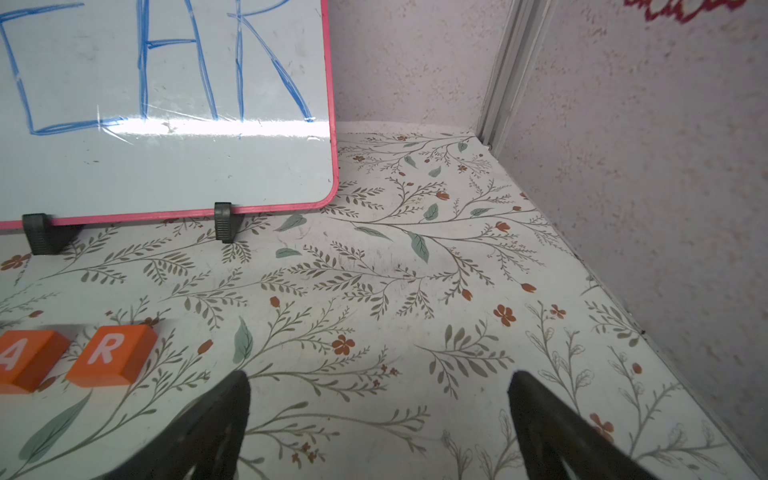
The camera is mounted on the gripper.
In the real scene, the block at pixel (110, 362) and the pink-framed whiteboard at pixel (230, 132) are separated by 6.9 in, point to point.
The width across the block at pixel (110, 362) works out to 1.4 in.
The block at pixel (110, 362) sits 6.2 in from the camera.
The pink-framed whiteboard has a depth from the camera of 9.3 in.
